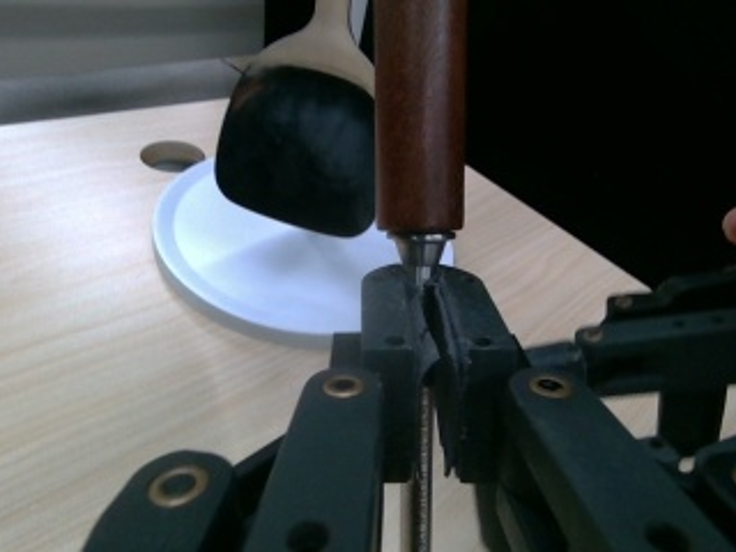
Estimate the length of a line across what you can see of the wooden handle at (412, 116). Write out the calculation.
Real size: about 1.8 cm
Edge pixels: (376, 116), (463, 116)
Apparent size = 463 - 376 = 87 px
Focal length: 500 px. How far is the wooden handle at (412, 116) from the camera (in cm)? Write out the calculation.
Depth = focal length * real size / apparent size = 500 * 1.8 / 87 = 10.3 cm
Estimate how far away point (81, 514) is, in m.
0.197
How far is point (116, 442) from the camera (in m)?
0.220
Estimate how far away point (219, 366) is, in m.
0.261
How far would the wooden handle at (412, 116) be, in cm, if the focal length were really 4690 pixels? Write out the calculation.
Depth = focal length * real size / apparent size = 4690 * 1.8 / 87 = 97.0 cm
